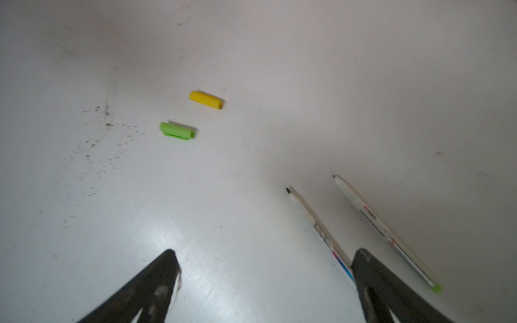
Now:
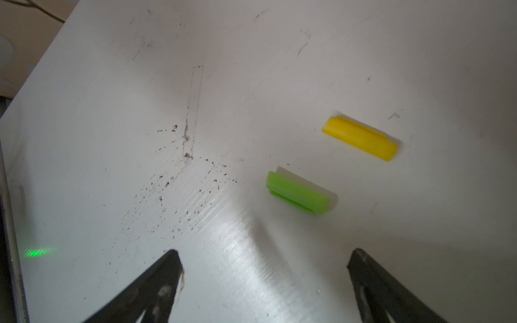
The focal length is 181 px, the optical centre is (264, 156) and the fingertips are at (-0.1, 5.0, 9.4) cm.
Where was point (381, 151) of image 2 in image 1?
[214, 105]
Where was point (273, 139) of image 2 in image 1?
[165, 107]
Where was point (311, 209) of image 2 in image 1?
[184, 136]
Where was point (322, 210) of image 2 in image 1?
[192, 137]
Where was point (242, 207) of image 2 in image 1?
[148, 147]
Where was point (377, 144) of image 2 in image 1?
[212, 101]
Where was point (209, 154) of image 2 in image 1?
[124, 121]
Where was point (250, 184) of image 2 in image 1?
[152, 133]
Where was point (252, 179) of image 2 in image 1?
[153, 130]
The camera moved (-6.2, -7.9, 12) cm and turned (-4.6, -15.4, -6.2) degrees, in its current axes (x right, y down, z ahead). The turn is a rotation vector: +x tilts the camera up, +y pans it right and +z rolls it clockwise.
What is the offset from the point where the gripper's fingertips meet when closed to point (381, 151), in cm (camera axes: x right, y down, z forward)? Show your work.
In image 1: (214, 105)
Lens distortion: small
Corrected for the turn = (214, 105) rotated by (4.6, 15.4, 6.2) degrees = (270, 88)
Parallax in x = 270 - 381 = -111 px
Pixels from centre = 270 - 264 = 6 px
Depth = (focal length * move right - pixels from centre * move ahead) / parallax = (181 * (-6.2) - 6 * 12) / (-111) = (-1122.2 - 72) / (-111) = -1194.2 / (-111) = 10.8 cm
Right of the camera = (x - centre x) * depth / focal length = (381 - 264) * 10.8 / 181 = 7.0 cm
Down from the camera = (y - centre y) * depth / focal length = (151 - 156) * 10.8 / 181 = -0.3 cm
Offset = (right, down, depth) - fingertips = (7.0, -0.3, 10.8) - (-0.1, 5.0, 9.4) = (7.1, -5.3, 1.4) cm
Between the fingers? no
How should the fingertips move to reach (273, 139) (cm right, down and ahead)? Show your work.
In image 1: (165, 107)
Lens distortion: small, but non-square pixels can throw off triangulation
Estimated depth ≈ 13.8 cm
Right of the camera = (x - centre x) * depth / focal length = (273 - 264) * 13.8 / 181 = 0.7 cm
Down from the camera = (y - centre y) * depth / focal length = (139 - 156) * 13.8 / 181 = -1.3 cm
Offset = (right, down, depth) - fingertips = (0.7, -1.3, 13.8) - (-0.1, 5.0, 9.4) = (0.8, -6.3, 4.4) cm
Between the fingers? no
